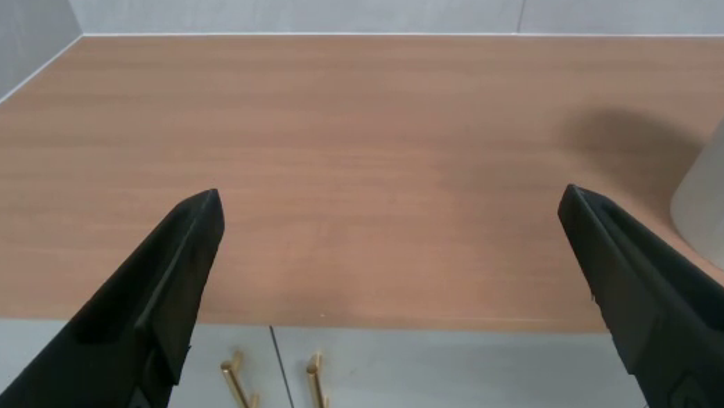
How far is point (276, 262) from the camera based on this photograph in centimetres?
41.9

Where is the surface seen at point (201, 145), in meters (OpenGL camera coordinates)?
(-0.198, 0.073, -0.561)

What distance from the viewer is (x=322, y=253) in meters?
0.428

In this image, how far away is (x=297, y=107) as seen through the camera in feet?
2.066

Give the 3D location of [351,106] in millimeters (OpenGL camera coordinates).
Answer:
(-14, 135, -631)

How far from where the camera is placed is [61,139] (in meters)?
0.572

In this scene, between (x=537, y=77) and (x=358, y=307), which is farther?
(x=537, y=77)

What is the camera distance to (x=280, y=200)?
48.4 cm

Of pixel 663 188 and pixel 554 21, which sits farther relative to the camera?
pixel 554 21

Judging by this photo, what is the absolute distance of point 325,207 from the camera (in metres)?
0.476

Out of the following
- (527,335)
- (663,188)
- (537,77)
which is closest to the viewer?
(527,335)

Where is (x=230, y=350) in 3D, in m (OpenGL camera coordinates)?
(-0.120, -0.133, -0.405)

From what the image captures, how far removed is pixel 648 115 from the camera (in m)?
0.619

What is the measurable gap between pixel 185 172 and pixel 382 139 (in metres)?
0.239

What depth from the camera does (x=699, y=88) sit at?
0.686 meters

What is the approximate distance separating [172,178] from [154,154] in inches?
2.29

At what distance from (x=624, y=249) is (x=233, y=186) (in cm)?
44.7

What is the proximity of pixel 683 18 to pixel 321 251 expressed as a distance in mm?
788

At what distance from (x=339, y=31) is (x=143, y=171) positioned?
1.476 ft

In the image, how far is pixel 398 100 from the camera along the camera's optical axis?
644 millimetres

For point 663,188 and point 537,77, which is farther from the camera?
point 537,77

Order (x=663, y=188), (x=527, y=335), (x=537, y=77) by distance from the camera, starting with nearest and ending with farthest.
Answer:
(x=527, y=335)
(x=663, y=188)
(x=537, y=77)

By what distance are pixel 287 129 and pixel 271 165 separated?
0.078 m
